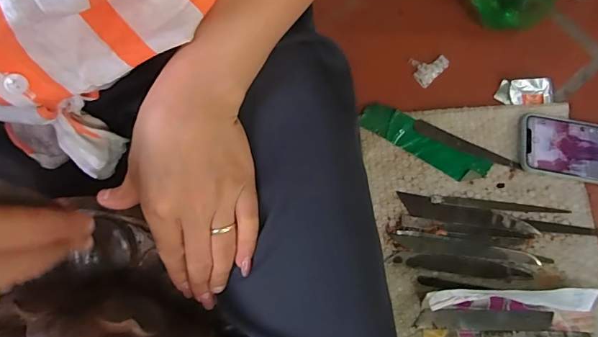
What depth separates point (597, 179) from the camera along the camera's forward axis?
0.465 metres

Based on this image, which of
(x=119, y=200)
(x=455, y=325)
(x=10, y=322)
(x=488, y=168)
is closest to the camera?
(x=10, y=322)

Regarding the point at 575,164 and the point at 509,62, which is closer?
the point at 575,164

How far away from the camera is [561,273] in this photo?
1.468ft

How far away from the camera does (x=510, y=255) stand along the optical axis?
1.503ft

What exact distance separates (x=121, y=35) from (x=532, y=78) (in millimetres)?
490

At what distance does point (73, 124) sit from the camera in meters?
0.295

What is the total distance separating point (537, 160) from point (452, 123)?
0.361ft

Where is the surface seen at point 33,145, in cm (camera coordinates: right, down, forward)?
(-19.8, -1.7, 31.5)

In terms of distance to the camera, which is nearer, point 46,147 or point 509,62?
point 46,147

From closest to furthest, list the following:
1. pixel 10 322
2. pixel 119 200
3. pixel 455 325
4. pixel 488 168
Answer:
pixel 10 322
pixel 119 200
pixel 455 325
pixel 488 168

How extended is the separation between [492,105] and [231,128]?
0.383m

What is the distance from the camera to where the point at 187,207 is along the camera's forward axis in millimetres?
256

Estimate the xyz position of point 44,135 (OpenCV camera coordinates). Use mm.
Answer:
(-195, -26, 324)

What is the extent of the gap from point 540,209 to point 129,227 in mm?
450

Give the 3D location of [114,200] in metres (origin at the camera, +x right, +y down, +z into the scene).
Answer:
(-0.131, 0.023, 0.299)

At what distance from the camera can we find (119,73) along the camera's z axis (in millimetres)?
261

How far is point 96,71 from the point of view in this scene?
25.7cm

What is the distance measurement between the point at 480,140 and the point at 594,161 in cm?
13.9

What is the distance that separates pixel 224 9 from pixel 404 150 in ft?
1.005

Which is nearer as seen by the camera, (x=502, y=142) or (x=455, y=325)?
(x=455, y=325)

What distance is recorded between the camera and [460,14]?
555mm

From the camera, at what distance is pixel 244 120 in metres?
0.286
